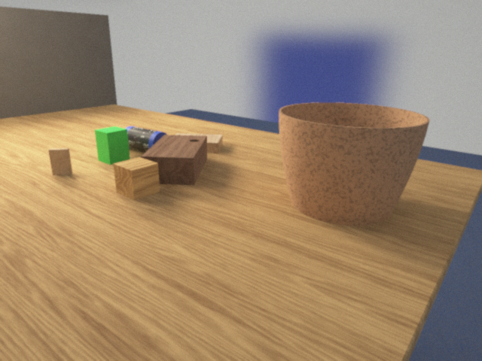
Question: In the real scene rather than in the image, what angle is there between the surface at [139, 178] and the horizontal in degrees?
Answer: 90

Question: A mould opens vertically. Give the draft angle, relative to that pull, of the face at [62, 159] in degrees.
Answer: 0

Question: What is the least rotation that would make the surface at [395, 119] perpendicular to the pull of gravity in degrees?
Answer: 86

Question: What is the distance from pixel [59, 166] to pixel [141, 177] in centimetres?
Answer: 23.9

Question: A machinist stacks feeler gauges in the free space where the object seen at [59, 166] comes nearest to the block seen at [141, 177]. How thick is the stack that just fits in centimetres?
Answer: 16.1

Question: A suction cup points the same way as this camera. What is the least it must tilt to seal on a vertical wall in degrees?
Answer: 20

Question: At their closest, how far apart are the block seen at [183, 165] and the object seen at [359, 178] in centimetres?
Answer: 18.1

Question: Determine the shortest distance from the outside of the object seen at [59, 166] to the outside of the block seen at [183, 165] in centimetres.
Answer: 16.9

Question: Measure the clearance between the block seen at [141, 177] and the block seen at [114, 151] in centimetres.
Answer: 16.4

